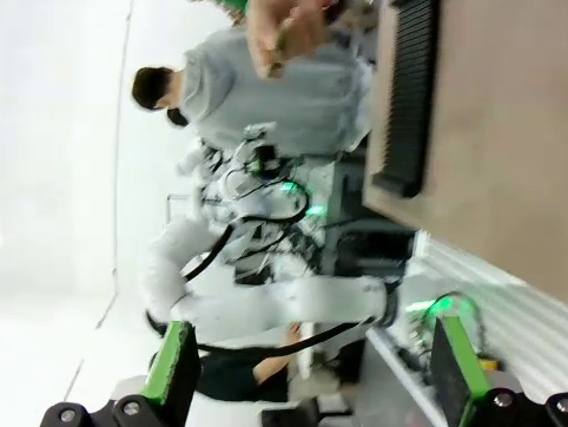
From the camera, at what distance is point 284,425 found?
293.3 cm

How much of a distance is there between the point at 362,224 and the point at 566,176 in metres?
1.68

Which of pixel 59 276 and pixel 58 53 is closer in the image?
pixel 58 53

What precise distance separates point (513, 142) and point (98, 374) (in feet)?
13.23

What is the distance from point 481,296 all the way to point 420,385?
0.32 meters

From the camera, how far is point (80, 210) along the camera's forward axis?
4978 millimetres

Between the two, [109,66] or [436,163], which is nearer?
[436,163]

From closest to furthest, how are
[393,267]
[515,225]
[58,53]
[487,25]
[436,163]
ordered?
[515,225] < [487,25] < [436,163] < [393,267] < [58,53]

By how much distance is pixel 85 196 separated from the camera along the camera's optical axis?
16.283 ft

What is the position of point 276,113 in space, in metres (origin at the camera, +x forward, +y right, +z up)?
(1.454, -0.028, 0.348)

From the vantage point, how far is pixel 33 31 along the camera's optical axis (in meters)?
4.17

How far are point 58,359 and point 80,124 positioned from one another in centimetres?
274.8

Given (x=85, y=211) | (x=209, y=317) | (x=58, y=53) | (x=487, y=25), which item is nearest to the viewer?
(x=487, y=25)

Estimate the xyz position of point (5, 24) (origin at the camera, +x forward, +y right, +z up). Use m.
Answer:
(4.014, -3.428, 2.277)

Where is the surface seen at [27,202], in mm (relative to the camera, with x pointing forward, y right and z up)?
(4710, -3259, 131)

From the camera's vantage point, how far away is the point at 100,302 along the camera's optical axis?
502.8 cm

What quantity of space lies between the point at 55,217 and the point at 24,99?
60.63 inches

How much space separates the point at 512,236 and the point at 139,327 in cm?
473.8

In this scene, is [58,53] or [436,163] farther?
[58,53]

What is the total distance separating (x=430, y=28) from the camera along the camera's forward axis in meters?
0.78

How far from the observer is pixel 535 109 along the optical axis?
1.695 feet

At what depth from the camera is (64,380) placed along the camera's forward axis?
3.37 metres

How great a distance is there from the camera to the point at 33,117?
175.95 inches
